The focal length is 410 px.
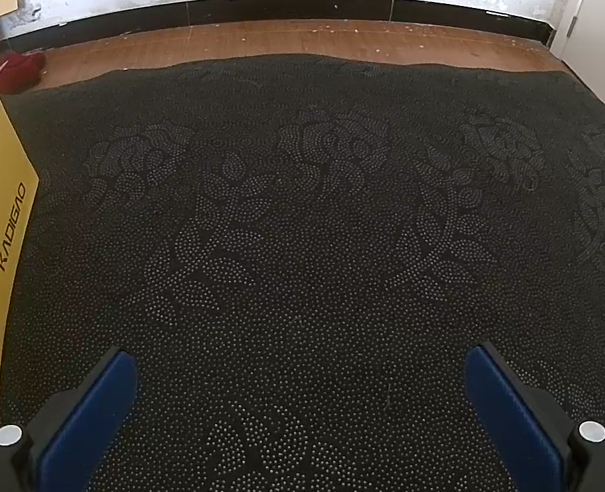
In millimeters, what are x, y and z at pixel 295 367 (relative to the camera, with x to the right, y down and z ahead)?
(-4, 66, 214)

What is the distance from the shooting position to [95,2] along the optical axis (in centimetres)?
118.1

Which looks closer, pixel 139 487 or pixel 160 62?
pixel 139 487

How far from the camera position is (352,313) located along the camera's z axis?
23.5cm

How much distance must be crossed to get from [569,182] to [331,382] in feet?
0.931

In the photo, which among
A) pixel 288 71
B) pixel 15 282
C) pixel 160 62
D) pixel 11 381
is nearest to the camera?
pixel 11 381

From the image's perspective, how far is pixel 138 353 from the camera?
8.35 inches

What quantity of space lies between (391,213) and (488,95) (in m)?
0.217

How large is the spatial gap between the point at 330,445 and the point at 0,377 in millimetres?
201

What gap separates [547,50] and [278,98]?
1774 millimetres

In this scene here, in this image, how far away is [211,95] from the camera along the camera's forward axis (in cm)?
35.0

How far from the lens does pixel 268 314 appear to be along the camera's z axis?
0.760ft

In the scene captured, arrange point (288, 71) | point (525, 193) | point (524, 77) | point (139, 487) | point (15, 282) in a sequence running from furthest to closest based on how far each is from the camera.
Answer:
point (524, 77) → point (288, 71) → point (525, 193) → point (15, 282) → point (139, 487)

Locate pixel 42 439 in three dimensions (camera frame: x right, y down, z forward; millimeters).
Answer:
(-55, 42, 66)

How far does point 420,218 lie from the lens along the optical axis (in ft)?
0.913

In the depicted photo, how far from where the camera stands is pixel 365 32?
1.346 m

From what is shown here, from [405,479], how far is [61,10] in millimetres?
1720

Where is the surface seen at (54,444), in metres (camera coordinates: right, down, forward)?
(-0.052, 0.042, 0.066)

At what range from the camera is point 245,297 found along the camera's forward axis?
0.237 m

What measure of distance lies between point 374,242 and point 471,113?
19.5cm

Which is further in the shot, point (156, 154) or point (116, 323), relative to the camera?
point (156, 154)

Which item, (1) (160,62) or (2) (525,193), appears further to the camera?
(1) (160,62)

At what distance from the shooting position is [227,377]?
20.8 cm
